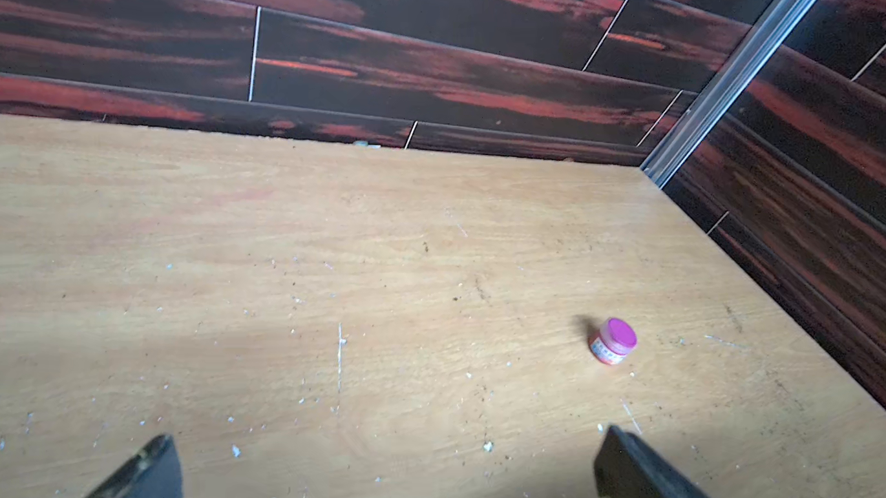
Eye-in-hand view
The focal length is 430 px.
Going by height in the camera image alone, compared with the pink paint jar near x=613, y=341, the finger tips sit lower.
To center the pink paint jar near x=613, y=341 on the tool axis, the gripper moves 22.1 centimeters to the right and 21.1 centimeters down.
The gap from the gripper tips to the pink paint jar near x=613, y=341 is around 40.0 centimeters.
